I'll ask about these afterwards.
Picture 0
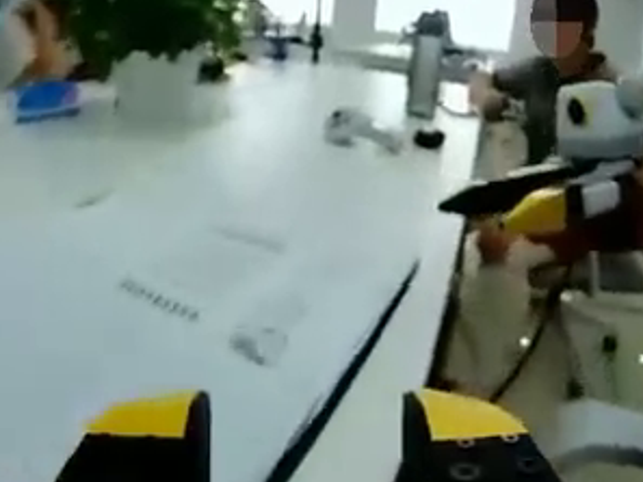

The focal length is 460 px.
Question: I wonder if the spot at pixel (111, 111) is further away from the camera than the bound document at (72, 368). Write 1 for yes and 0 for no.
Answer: 1

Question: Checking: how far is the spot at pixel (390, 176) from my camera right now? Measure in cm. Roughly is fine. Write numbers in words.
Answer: Fifty-eight centimetres.

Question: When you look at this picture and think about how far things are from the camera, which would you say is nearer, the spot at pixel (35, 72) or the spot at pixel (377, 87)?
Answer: The spot at pixel (35, 72).

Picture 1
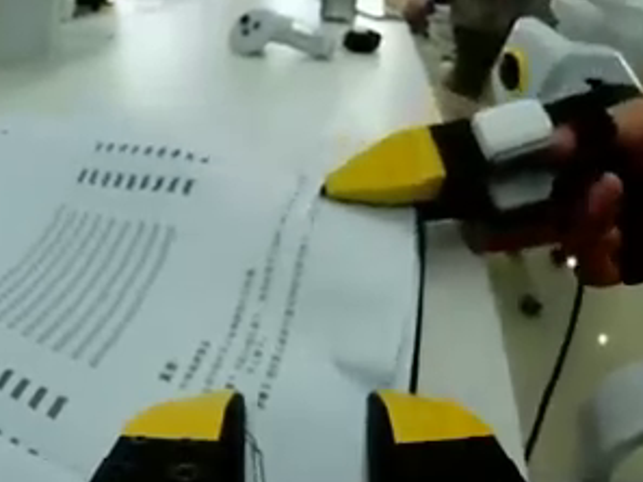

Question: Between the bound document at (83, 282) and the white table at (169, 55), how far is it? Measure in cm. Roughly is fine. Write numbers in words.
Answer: Forty-four centimetres.

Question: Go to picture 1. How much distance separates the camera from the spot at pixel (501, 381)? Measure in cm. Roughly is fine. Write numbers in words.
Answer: Fifteen centimetres.

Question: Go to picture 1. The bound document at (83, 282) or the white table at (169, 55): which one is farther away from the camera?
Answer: The white table.

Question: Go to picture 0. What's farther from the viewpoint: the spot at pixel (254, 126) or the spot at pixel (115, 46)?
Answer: The spot at pixel (254, 126).

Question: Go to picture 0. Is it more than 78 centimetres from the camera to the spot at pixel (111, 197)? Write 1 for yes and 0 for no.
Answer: 0

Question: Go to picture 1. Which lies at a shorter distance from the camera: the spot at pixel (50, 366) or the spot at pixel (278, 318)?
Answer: The spot at pixel (50, 366).

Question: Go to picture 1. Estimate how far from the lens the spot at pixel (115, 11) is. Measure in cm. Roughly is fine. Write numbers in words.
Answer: Eighty-nine centimetres.

